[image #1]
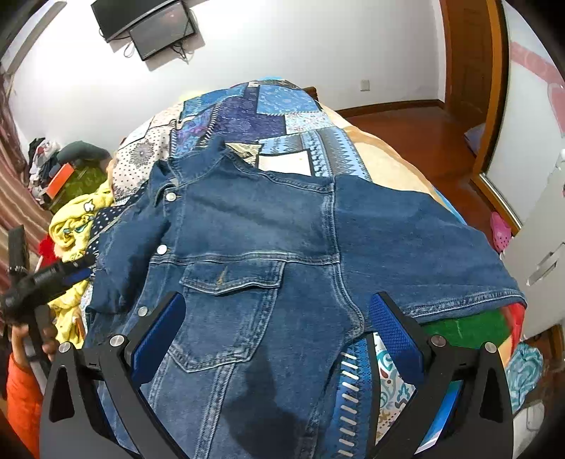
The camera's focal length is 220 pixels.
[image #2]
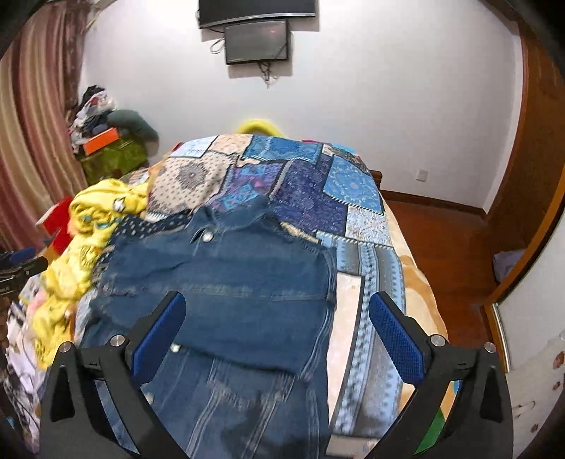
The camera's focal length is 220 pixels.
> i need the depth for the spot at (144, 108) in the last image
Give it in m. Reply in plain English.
Somewhere near 1.318 meters.
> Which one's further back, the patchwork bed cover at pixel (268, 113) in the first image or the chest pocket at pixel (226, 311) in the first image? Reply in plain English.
I'd go with the patchwork bed cover.
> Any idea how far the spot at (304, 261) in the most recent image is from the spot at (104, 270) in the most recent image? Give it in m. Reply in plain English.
Around 0.451 meters, point to point.
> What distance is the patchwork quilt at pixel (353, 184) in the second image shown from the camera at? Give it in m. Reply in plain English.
Close to 0.663 meters.
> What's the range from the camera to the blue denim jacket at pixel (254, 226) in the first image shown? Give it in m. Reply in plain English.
It's roughly 0.292 meters from the lens.
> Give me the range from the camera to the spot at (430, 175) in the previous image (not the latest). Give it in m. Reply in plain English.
The depth is 0.946 meters.
